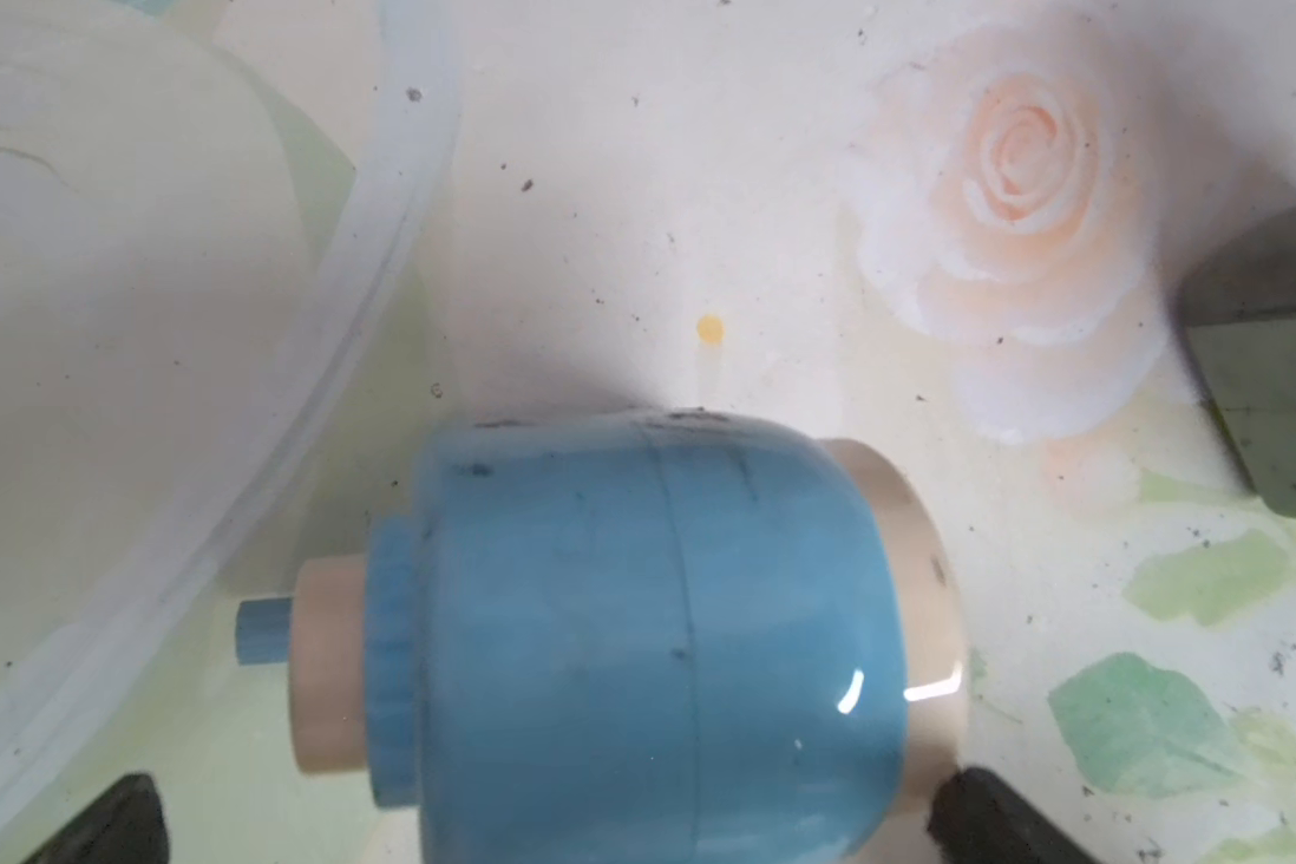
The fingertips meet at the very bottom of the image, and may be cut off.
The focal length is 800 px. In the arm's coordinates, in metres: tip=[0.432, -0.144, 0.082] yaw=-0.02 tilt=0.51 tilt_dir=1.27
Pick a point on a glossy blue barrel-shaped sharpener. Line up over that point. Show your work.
Glossy blue barrel-shaped sharpener: at (632, 659)
Spot straight below the gripper: (565, 823)
Offset right in the picture: about 0.006 m
Offset up in the picture: about 0.021 m
Picture right, in the arm's axes = (cos(yaw), sin(yaw)) = (cos(-0.02), sin(-0.02)) = (1.000, -0.020)
Picture up, in the arm's axes = (-sin(yaw), cos(yaw)) = (0.020, 1.000)
Move = offset right * picture right + offset up * picture up = 0.006 * (1.000, -0.020) + 0.021 * (0.020, 1.000) = (0.006, 0.021) m
New position = tip + move = (0.432, -0.144) + (0.006, 0.021) = (0.438, -0.123) m
Distance to move = sqrt(0.006^2 + 0.021^2) = 0.022 m
Lined up already (within 0.02 m)? 0.022 >= 0.02, so no
